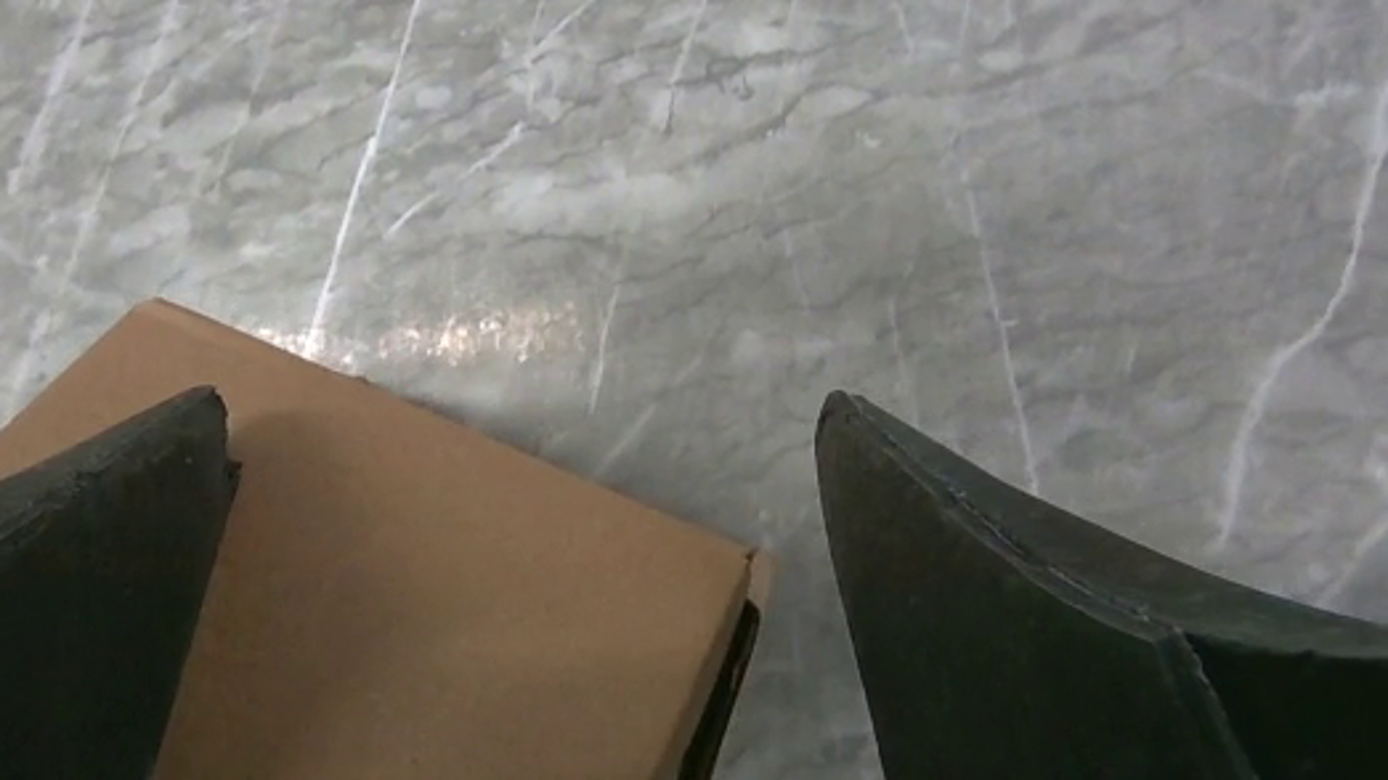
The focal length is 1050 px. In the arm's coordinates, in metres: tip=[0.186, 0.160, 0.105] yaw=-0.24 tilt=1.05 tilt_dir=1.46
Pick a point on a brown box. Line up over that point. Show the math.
Brown box: pixel (465, 669)
Going straight down, the gripper lands at: (635, 438)
Gap right in the image ≈ -0.007 m
Gap up in the image ≈ -0.034 m
Image right, in the arm's axes = (cos(yaw), sin(yaw)) = (cos(-0.24), sin(-0.24)) = (0.971, -0.238)
Image up, in the arm's axes = (-sin(yaw), cos(yaw)) = (0.238, 0.971)
Move = gap right × image right + gap up × image up = -0.007 × (0.971, -0.238) + (-0.034) × (0.238, 0.971) = (-0.015, -0.031) m
New position = tip + move = (0.186, 0.160) + (-0.015, -0.031) = (0.171, 0.129) m
Distance to move = √((-0.015)² + (-0.031)²) = 0.034 m
Lined up already (within 0.02 m)? 0.034 ≥ 0.02, so no
